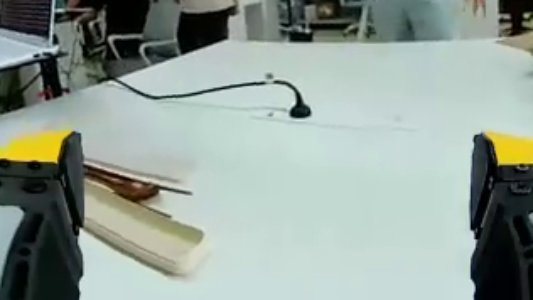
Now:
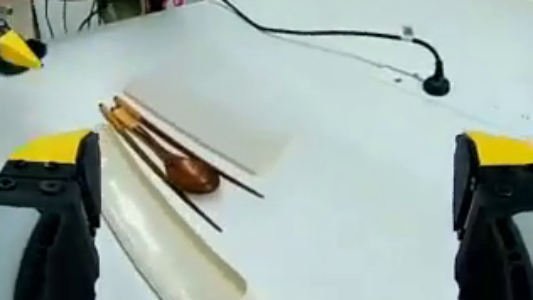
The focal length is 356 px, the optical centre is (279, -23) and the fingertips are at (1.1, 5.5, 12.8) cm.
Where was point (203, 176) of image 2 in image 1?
[144, 188]
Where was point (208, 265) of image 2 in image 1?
[168, 235]
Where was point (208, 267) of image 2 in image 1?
[169, 236]
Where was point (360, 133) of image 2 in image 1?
[247, 149]
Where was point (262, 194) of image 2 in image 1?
[190, 192]
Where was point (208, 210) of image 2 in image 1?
[155, 207]
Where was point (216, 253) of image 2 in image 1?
[171, 228]
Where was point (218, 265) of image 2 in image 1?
[175, 233]
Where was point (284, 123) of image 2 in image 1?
[188, 155]
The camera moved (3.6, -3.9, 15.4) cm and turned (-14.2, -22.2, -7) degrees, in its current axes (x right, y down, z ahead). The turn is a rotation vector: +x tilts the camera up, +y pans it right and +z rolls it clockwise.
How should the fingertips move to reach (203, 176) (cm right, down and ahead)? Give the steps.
Match in image 1: (144, 188)
Lens distortion: too large to triangulate
Estimated depth ≈ 26.7 cm
Right of the camera ≈ -6.6 cm
Down from the camera ≈ 17.2 cm
From the fingertips = (right, down, depth) - fingertips = (-6.6, 17.2, 26.7) - (1.1, 5.5, 12.8) = (-7.7, 11.7, 13.9) cm
Between the fingers? no
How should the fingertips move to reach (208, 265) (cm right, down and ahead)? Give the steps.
Match in image 1: (168, 235)
Lens distortion: too large to triangulate
Estimated depth ≈ 18.9 cm
Right of the camera ≈ -5.1 cm
Down from the camera ≈ 20.8 cm
From the fingertips = (right, down, depth) - fingertips = (-5.1, 20.8, 18.9) - (1.1, 5.5, 12.8) = (-6.2, 15.3, 6.1) cm
Between the fingers? no
